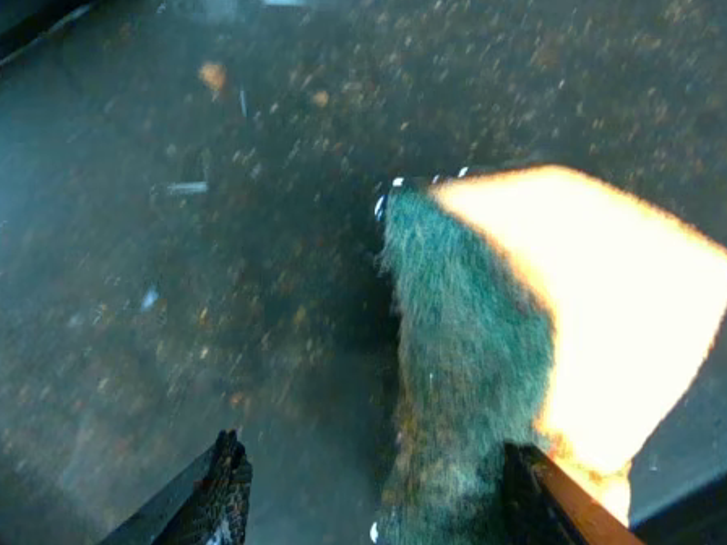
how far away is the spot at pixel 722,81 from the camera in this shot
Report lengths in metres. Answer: 0.107 metres or so.
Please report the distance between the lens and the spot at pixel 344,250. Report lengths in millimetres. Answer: Roughly 109 millimetres from the viewpoint.
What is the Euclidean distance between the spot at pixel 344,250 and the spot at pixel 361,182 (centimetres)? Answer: Close to 1.4 centimetres.
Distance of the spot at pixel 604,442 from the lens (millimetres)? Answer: It's about 91 millimetres away.
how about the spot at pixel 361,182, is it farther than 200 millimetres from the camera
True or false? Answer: false
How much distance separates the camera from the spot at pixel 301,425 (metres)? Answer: Depth: 0.122 metres.
